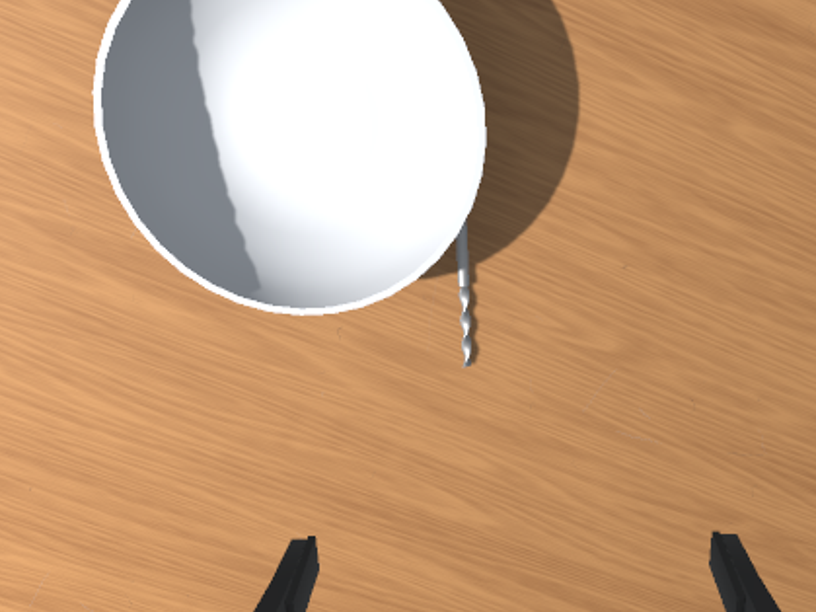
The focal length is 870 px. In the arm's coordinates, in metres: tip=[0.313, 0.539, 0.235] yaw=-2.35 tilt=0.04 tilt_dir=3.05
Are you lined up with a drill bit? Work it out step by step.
Drill bit: at (464, 289)
Going straight down, the gripper lands at: (490, 180)
Offset right in the picture ≈ -0.013 m
Offset up in the picture ≈ -0.049 m
Picture right, in the arm's axes = (cos(yaw), sin(yaw)) = (cos(-2.35), sin(-2.35)) = (-0.703, -0.711)
Picture up, in the arm's axes = (-sin(yaw), cos(yaw)) = (0.711, -0.703)
Move = offset right × picture right + offset up × picture up = -0.013 × (-0.703, -0.711) + (-0.049) × (0.711, -0.703) = (-0.026, 0.044) m
Goal = tip + move = (0.313, 0.539) + (-0.026, 0.044) = (0.287, 0.583) m
Distance to move = √((-0.026)² + 0.044²) = 0.051 m
Lined up (within 0.02 m)? 0.051 ≥ 0.02, so no
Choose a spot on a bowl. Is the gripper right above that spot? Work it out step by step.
Bowl: at (289, 115)
Going straight down, the gripper lands at: (490, 180)
Offset right in the picture ≈ -0.084 m
Offset up in the picture ≈ 0.030 m
Picture right, in the arm's axes = (cos(yaw), sin(yaw)) = (cos(-2.35), sin(-2.35)) = (-0.703, -0.711)
Picture up, in the arm's axes = (-sin(yaw), cos(yaw)) = (0.711, -0.703)
Move = offset right × picture right + offset up × picture up = -0.084 × (-0.703, -0.711) + 0.030 × (0.711, -0.703) = (0.080, 0.039) m
Goal = tip + move = (0.313, 0.539) + (0.080, 0.039) = (0.393, 0.578) m
Distance to move = √(0.080² + 0.039²) = 0.089 m
Lined up (within 0.02 m)? 0.089 ≥ 0.02, so no
